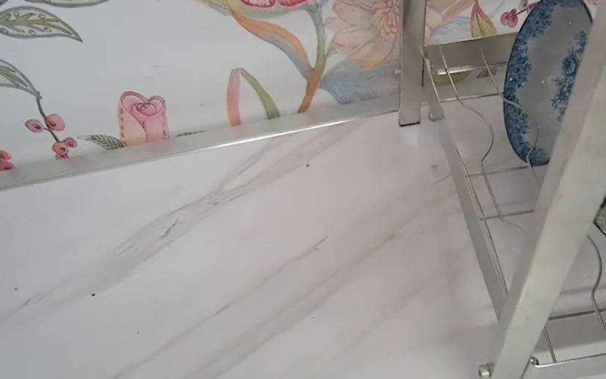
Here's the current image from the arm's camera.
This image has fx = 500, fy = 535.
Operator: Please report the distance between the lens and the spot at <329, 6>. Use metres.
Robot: It's roughly 0.478 m from the lens.
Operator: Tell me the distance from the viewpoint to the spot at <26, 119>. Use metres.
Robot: The spot at <26, 119> sits about 0.521 m away.
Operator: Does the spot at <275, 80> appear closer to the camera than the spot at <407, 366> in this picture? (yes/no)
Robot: No.
